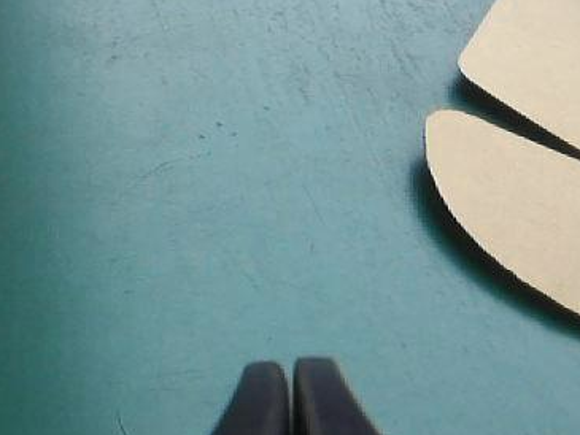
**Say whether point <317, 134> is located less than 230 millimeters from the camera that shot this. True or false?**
false

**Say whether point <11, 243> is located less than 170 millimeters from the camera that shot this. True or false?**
false

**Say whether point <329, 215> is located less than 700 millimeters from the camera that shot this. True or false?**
true

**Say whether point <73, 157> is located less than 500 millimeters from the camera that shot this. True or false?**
true

